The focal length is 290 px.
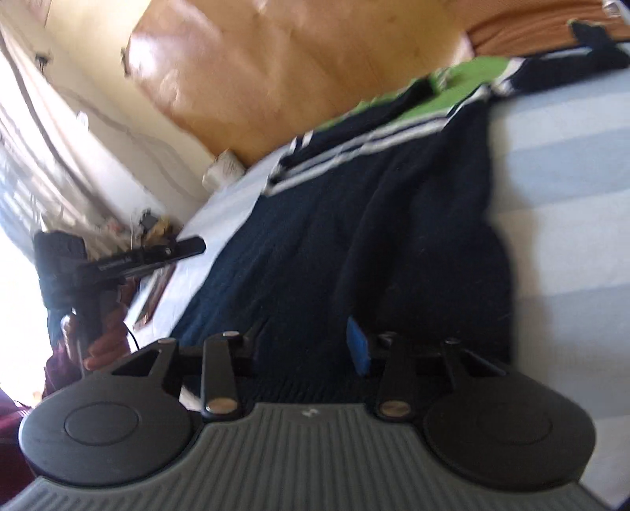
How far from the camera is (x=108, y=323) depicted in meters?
0.217

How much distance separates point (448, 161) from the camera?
0.692ft

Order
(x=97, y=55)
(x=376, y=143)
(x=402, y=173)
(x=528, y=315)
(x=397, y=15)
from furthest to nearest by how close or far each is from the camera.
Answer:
1. (x=97, y=55)
2. (x=397, y=15)
3. (x=376, y=143)
4. (x=402, y=173)
5. (x=528, y=315)

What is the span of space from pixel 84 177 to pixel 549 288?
144.5cm

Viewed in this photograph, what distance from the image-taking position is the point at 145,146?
33.93 inches

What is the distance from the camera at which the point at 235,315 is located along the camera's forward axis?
0.269m

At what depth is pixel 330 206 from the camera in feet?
0.949

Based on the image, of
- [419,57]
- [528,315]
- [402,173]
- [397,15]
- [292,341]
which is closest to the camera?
[528,315]

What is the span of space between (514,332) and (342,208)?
0.193m

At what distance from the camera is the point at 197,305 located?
13.84 inches

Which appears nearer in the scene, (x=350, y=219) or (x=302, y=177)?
(x=350, y=219)

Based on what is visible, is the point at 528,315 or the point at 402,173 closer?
the point at 528,315

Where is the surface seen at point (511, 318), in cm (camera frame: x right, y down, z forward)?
(9.2, 3.0, 10.7)

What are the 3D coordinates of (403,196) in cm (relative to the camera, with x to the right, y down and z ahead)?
(7.2, -4.4, 21.2)

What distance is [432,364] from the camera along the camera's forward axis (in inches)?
3.18

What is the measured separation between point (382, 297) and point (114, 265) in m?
0.223

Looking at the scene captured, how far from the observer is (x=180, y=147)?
0.867 meters

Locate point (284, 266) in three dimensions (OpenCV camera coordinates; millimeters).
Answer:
(-23, 12, 270)

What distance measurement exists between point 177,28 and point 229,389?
80.9 centimetres

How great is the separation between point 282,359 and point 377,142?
0.272 metres

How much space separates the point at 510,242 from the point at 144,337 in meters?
0.518

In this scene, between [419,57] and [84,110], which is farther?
[84,110]

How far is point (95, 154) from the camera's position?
2.694 ft
